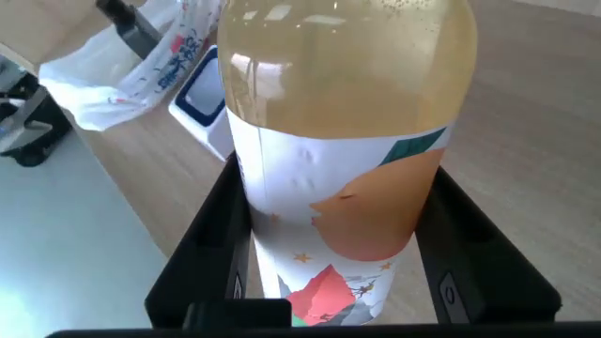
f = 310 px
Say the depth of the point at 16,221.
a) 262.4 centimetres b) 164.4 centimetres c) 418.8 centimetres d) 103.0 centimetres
b
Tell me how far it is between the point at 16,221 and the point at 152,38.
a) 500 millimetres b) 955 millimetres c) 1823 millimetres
c
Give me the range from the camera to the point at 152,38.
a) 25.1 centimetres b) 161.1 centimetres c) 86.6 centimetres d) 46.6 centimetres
d
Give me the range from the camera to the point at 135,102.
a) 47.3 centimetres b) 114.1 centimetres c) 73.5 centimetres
a
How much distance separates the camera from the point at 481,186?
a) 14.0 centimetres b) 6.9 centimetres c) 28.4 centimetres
c
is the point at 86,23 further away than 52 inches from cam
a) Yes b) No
b
